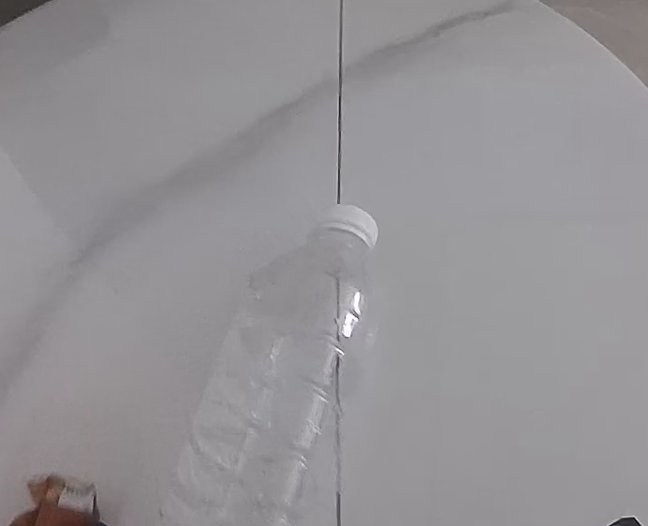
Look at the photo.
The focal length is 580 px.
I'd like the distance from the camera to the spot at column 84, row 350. The depth is 12.5 inches.
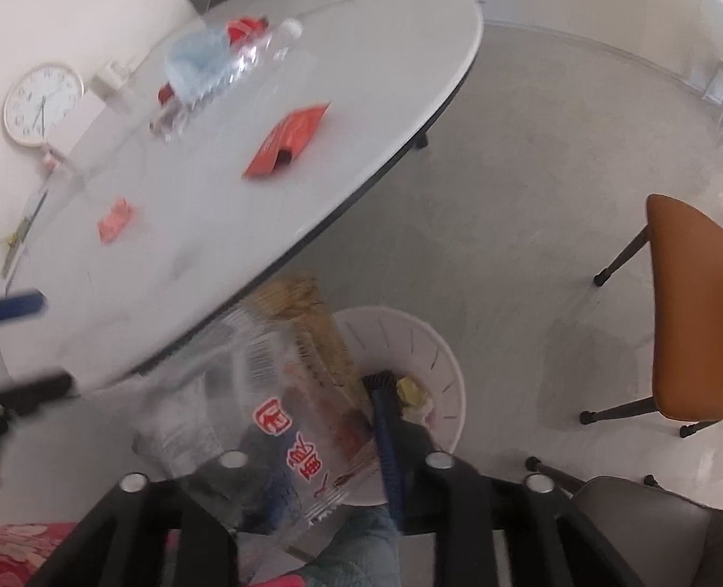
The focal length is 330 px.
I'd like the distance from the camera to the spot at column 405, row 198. The depth is 43.6 inches.
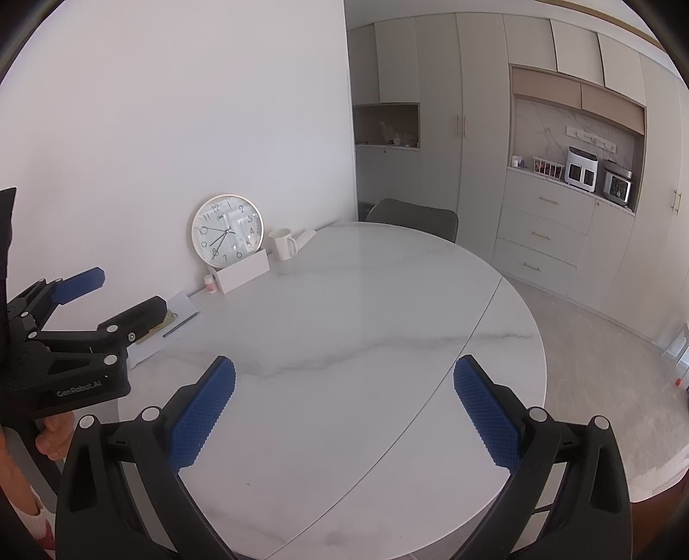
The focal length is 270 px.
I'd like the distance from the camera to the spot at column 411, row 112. The depth is 79.8 inches.
